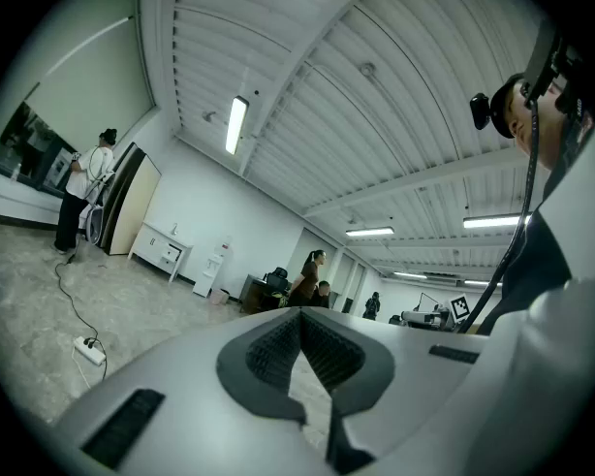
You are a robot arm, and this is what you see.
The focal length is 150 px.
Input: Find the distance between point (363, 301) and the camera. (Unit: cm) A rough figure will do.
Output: Measured from the camera, point (363, 301) is 532 cm away.
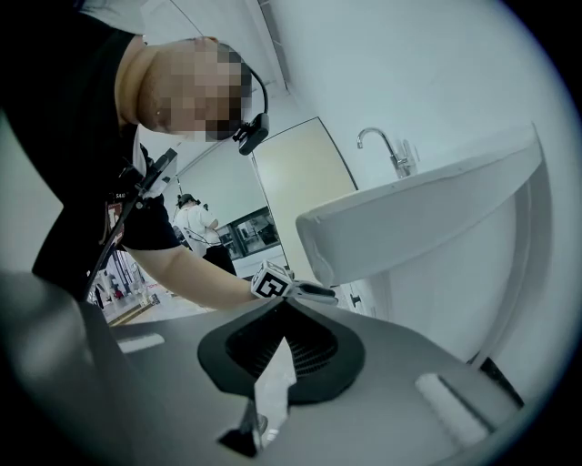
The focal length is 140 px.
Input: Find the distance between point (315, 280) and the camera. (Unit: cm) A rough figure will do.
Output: Measured from the camera, point (315, 280) is 129 cm away.
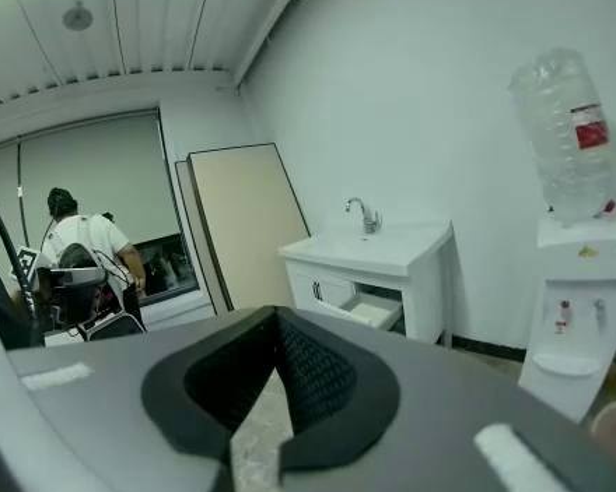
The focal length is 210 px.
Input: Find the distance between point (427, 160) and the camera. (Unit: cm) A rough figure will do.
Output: Measured from the camera, point (427, 160) is 99 cm away.
